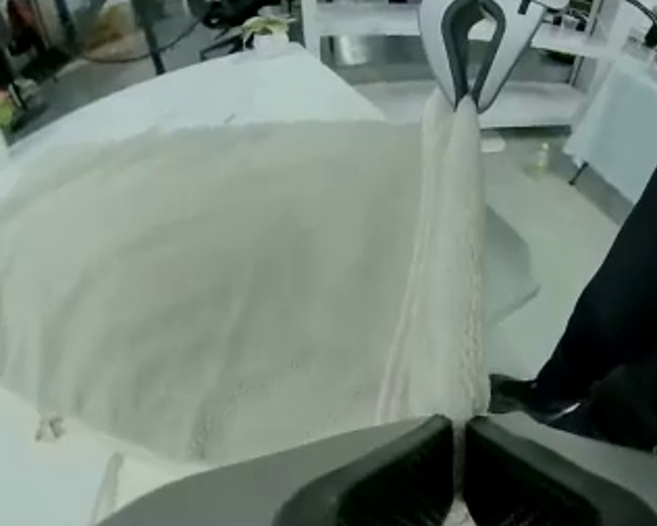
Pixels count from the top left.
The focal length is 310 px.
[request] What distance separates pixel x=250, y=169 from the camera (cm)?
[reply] 29.6 cm
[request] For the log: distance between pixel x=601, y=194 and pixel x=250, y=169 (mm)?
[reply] 1682 mm
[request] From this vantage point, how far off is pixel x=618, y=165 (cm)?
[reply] 91.2 cm
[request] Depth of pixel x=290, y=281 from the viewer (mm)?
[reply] 206 mm
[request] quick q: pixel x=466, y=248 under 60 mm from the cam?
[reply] Nope
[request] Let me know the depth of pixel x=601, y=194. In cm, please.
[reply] 115.3 cm
